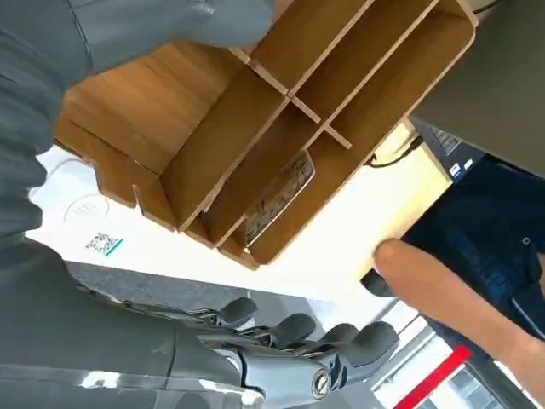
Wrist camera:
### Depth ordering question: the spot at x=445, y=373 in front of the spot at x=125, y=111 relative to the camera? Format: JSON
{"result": false}

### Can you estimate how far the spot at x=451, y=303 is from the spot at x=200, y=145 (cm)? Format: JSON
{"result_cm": 46.9}

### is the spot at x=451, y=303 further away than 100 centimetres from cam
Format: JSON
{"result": false}

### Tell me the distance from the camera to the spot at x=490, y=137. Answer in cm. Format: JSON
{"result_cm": 28.7}

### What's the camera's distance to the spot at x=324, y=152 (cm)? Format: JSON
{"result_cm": 23.5}

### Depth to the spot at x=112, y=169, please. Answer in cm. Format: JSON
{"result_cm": 22.0}

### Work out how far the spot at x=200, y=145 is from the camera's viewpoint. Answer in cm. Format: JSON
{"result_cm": 23.6}

